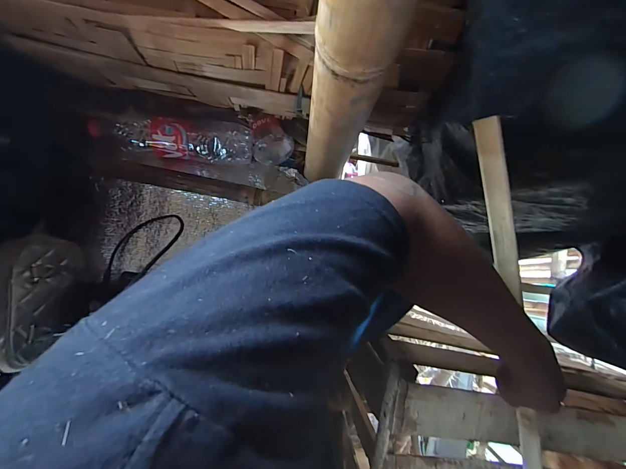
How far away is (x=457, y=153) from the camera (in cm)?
50.9

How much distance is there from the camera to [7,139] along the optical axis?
0.500 meters

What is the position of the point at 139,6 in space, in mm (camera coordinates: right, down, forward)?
(-262, -343, 467)

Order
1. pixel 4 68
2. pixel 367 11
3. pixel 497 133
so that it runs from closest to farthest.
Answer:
pixel 367 11 → pixel 497 133 → pixel 4 68

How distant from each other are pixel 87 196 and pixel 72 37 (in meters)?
0.301

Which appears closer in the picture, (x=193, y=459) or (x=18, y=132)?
(x=193, y=459)

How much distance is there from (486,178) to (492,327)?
0.166 metres

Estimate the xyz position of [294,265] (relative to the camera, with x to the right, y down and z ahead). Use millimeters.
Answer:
(-9, 16, 158)

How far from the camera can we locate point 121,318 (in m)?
0.120

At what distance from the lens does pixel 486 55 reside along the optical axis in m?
0.342

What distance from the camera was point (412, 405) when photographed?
475mm

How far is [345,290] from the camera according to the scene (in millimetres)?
167

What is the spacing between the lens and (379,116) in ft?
1.956

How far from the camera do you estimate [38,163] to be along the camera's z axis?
550 mm

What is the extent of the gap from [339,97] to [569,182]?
0.300 metres

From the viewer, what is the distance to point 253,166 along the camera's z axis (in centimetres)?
71.2

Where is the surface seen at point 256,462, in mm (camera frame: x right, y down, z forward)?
(-19, 75, 103)

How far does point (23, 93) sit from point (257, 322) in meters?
0.647

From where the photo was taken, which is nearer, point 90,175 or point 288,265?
point 288,265

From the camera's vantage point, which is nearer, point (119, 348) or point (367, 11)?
point (119, 348)

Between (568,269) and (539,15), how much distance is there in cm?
94.7

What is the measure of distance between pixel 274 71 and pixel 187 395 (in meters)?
0.463

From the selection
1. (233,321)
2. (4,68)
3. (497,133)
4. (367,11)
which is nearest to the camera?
(233,321)
